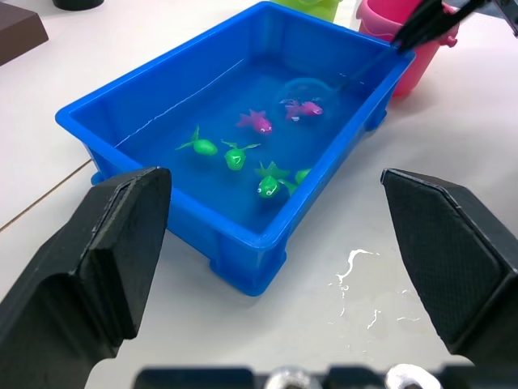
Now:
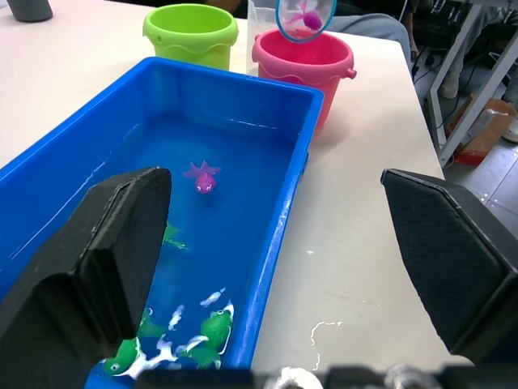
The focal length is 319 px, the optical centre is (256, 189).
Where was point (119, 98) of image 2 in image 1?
[233, 33]
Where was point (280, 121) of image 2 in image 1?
[368, 76]
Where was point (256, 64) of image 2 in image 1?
[359, 20]
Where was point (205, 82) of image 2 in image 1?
[307, 30]
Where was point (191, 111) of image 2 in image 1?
[289, 56]
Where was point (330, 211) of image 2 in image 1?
hidden
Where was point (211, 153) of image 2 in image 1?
[299, 96]
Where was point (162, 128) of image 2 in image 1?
[261, 67]
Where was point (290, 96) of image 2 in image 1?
[383, 53]
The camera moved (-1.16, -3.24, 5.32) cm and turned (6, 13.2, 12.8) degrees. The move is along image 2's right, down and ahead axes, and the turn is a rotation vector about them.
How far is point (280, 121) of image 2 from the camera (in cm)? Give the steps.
Same point in image 1: (368, 76)
Lens distortion: small
Corrected for the turn = (368, 76) rotated by (-6, -13.2, -12.8) degrees = (267, 104)
Shift in y = 104 − 121 = -17 px
Pixels from centre = 104 − 189 = -85 px
Depth = (focal length × move down − pixels from centre × move ahead) / shift = (319 × (-3.24) − (-85) × 5.32) / (-17) = (-1033.56 − (-452.2)) / (-17) = -581.36 / (-17) = 34.2 cm
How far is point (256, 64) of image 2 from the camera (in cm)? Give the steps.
Same point in image 1: (359, 20)
Lens distortion: small
Corrected for the turn = (359, 20) rotated by (-6, -13.2, -12.8) degrees = (247, 56)
Shift in x = 247 − 256 = -9 px, too small to triangulate
Depth ≈ 39.6 cm
